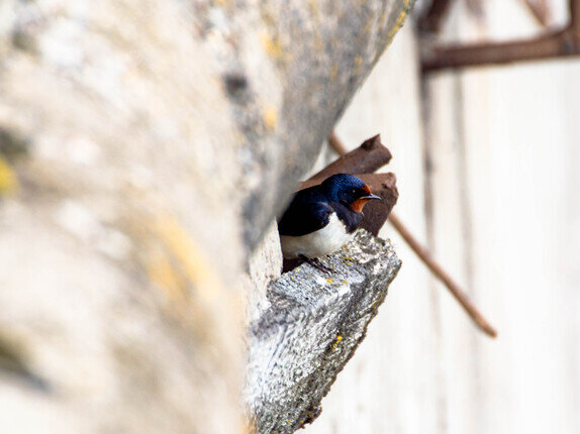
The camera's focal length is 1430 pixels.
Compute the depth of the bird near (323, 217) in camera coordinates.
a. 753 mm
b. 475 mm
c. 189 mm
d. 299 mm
a
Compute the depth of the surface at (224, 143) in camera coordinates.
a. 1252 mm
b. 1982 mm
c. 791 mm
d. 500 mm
d
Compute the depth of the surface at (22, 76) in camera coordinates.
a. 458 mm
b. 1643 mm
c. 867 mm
a
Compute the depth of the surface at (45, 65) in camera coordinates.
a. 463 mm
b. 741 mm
a
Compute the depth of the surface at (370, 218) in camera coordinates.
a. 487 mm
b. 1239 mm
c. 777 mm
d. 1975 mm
c
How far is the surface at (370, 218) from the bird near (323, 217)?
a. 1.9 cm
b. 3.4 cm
b
